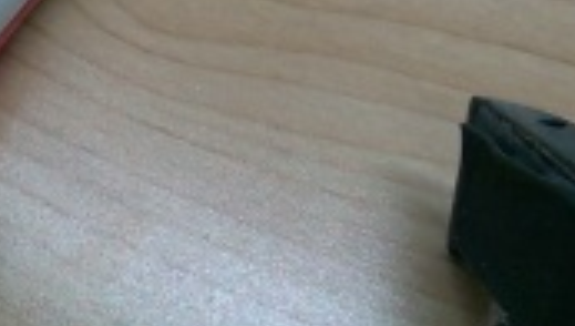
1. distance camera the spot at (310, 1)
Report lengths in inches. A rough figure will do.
5 inches.
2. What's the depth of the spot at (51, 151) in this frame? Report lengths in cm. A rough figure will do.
11 centimeters.
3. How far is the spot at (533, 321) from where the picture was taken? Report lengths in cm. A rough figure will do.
8 centimeters.
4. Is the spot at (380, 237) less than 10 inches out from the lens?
Yes.
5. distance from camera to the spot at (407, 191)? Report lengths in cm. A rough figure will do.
12 centimeters.
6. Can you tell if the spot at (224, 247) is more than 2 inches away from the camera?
Yes.
